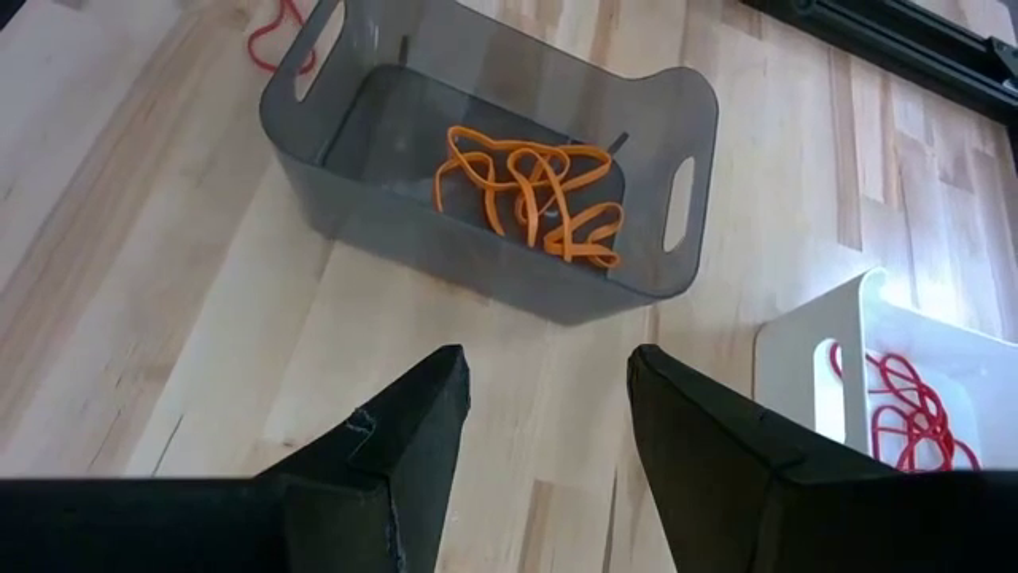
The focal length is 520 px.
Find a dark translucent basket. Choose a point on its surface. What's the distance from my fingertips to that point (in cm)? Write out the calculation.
Where the fingertips would meet: pixel (558, 372), depth ≈ 10.9 cm
Dark translucent basket: pixel (430, 69), depth ≈ 31.5 cm
Forward = object depth − fingertip depth = 31.5 − 10.9 = 20.6 cm
Right of the fingertips ≈ -5.8 cm
Down from the fingertips ≈ -14.9 cm
Total distance = √(forward² + right² + down²) = √(20.6² + (-5.8)² + (-14.9)²) = 26.1 cm
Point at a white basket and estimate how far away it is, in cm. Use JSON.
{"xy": [966, 363], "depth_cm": 33.8}
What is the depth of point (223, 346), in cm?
23.9
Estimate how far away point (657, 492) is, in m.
0.091
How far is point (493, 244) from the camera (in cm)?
21.1
